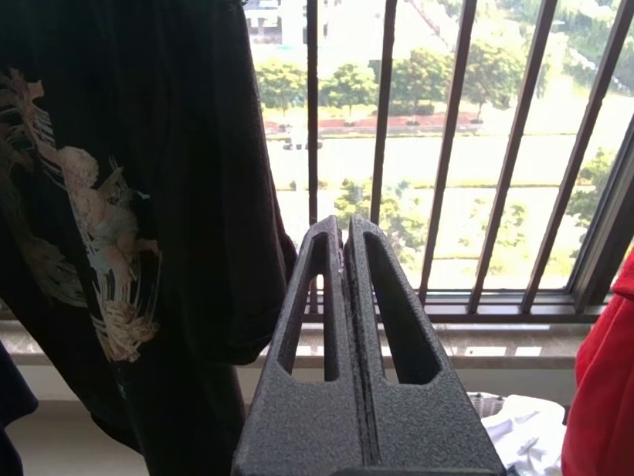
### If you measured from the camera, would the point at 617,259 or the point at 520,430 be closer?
Looks like the point at 520,430.

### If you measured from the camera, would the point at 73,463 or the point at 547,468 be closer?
Looks like the point at 547,468.

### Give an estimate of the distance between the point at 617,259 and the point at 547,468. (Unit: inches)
It's about 20.3 inches.

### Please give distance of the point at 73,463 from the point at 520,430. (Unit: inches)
Just about 42.2 inches.

